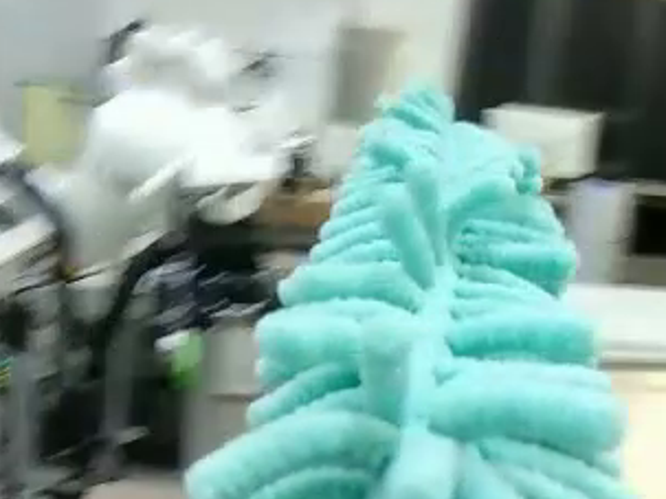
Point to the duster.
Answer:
[423, 414]

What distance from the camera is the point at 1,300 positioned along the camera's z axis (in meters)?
2.353

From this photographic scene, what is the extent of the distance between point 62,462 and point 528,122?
13.763ft

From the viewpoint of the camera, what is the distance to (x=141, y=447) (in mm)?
2320

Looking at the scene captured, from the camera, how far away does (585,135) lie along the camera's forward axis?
18.005 ft

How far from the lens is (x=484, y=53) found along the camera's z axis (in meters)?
5.971

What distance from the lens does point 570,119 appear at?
5471 millimetres

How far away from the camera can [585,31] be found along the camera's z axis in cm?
589.8

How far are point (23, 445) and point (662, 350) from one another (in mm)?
1876

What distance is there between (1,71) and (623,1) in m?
4.837

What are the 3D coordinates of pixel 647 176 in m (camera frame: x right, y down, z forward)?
(2.624, -0.605, 6.256)

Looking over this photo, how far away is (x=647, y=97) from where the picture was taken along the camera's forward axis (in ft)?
19.801

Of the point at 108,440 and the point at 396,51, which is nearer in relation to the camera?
the point at 108,440

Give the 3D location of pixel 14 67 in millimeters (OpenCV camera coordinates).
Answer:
(-2394, -1336, 5489)

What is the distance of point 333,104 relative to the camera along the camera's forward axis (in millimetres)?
5997

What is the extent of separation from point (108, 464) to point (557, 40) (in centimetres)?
495.8
